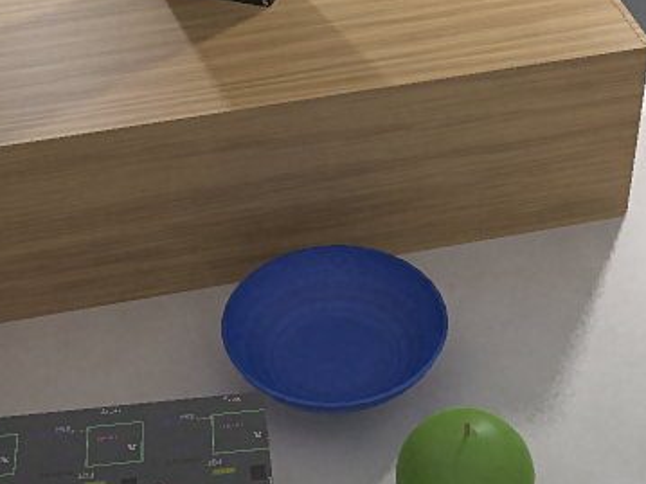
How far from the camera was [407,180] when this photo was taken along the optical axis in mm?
952

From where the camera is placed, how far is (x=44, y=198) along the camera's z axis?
2.937ft

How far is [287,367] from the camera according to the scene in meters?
0.910

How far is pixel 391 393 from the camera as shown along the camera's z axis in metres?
0.844

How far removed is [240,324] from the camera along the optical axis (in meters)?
0.914

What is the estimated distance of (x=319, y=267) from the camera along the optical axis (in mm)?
952

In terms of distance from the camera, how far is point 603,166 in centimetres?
98.3

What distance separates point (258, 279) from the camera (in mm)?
934

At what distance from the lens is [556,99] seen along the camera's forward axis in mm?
932
